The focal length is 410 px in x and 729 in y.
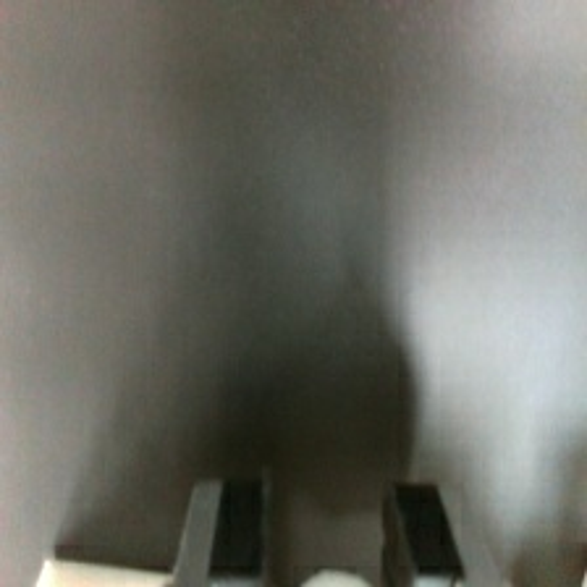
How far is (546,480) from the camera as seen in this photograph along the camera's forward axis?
0.299 feet

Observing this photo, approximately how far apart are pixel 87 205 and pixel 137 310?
0.014 metres

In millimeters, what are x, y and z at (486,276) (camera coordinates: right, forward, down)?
(36, 79, -1)

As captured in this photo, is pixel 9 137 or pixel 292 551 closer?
pixel 9 137

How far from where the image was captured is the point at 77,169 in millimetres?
72

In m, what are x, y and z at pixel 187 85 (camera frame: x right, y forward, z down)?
(-0.018, 0.069, -0.019)

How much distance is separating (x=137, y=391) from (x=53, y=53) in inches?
1.47

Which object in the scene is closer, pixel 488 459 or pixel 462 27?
pixel 462 27

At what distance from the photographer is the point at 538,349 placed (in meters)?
0.083

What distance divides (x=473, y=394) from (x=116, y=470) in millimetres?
75

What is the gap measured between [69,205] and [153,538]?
0.045 metres

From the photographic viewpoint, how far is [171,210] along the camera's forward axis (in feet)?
0.243

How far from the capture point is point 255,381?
83 mm

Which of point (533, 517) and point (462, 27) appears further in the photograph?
point (533, 517)

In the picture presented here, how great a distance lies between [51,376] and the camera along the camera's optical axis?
0.082 m

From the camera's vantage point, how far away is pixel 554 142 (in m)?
0.073

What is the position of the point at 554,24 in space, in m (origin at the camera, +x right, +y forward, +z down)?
(0.042, 0.068, -0.024)

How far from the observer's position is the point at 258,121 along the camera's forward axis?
7.0cm

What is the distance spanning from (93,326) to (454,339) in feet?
0.230

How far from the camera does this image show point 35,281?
0.077 m

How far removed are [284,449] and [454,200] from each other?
44 mm
